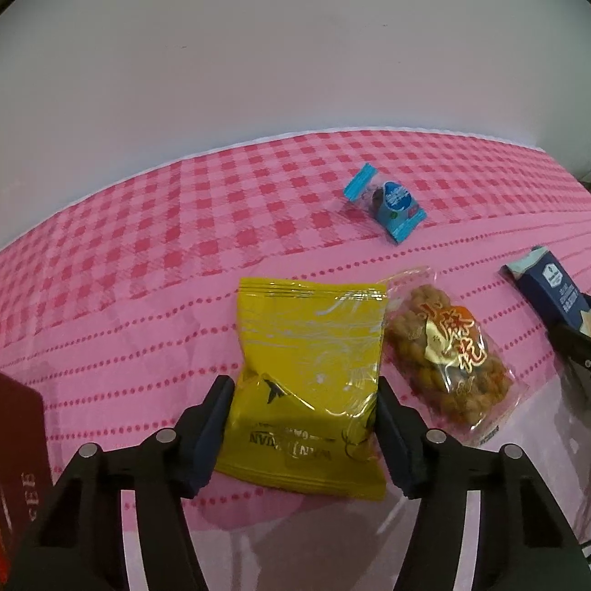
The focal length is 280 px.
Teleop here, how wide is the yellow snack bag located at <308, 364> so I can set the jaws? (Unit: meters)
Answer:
0.053
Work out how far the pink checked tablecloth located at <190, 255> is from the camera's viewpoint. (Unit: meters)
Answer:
0.169
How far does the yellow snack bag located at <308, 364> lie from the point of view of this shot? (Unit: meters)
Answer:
0.104
